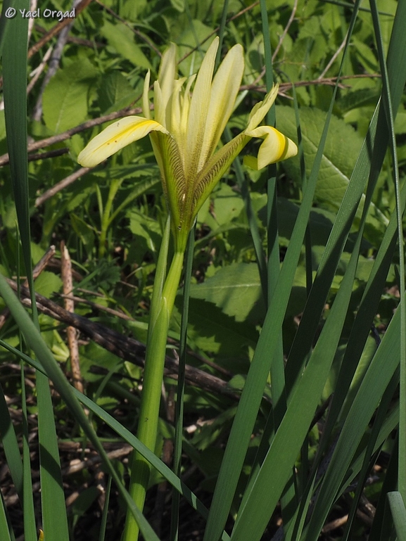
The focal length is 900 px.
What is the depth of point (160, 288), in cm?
28.4
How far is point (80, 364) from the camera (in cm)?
48.3
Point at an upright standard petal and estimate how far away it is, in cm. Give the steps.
Pixel: (200, 110)
Endpoints: (188, 176), (214, 39)
Size in the image = sqrt((214 - 188)^2 + (176 - 39)^2) = 139 px
Actual size: about 4.5 cm
Distance = focal length * actual size / size in the image = 900 * 4.5 / 139 = 29.1 cm
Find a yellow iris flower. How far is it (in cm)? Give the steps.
Pixel: (193, 133)
Endpoints: (81, 164), (276, 86)
Size in the image = sqrt((276 - 81)^2 + (164 - 86)^2) = 210 px
Actual size: about 6.8 cm
Distance = focal length * actual size / size in the image = 900 * 6.8 / 210 = 29.1 cm
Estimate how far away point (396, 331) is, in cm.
26.5
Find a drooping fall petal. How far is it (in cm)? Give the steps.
Pixel: (117, 138)
Endpoints: (77, 160), (154, 120)
Size in the image = sqrt((154 - 77)^2 + (160 - 120)^2) = 87 px
Actual size: about 2.6 cm
Distance = focal length * actual size / size in the image = 900 * 2.6 / 87 = 26.9 cm
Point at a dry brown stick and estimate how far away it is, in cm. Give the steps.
Pixel: (123, 344)
Endpoints: (7, 281), (237, 399)
Size in the image = sqrt((237 - 7)^2 + (399 - 281)^2) = 259 px
Actual size: about 11.5 cm
Distance = focal length * actual size / size in the image = 900 * 11.5 / 259 = 40.0 cm
